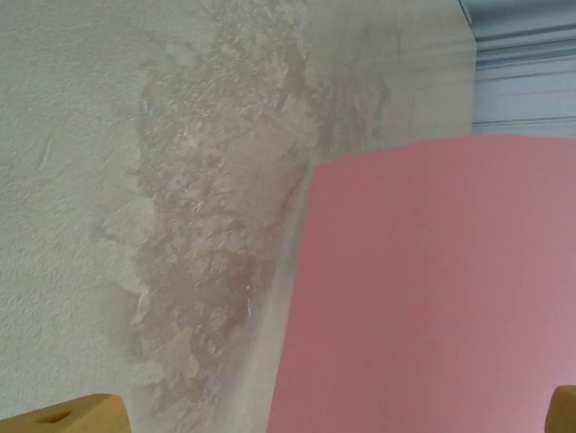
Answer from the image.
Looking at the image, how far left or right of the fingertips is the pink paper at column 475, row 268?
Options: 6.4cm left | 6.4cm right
6.4cm right
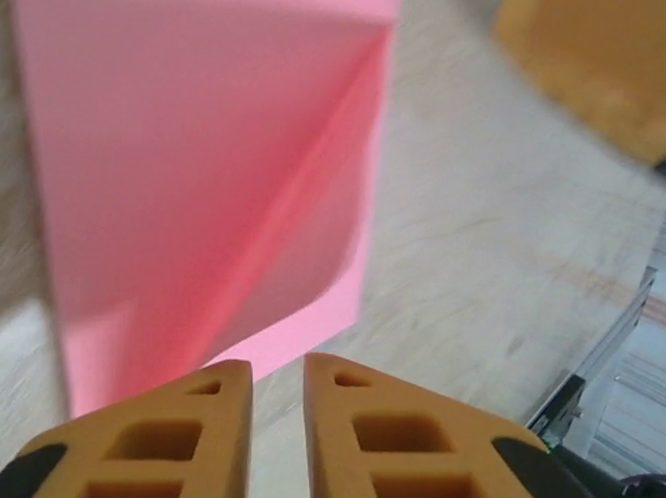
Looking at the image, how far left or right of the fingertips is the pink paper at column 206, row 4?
1.3cm left
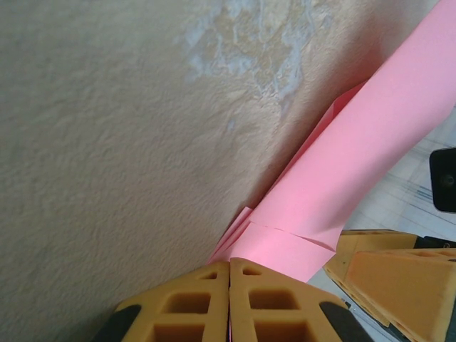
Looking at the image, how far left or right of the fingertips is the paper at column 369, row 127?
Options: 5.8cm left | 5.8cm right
5.8cm right
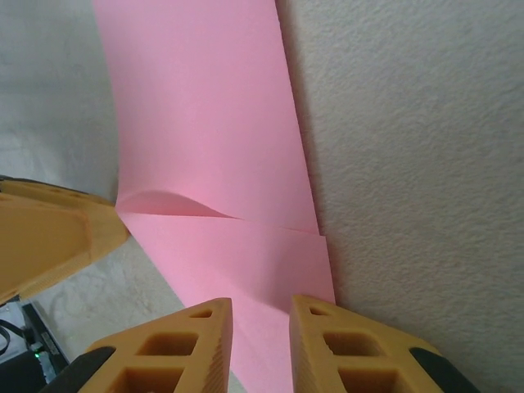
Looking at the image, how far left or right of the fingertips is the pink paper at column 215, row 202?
1.6cm left
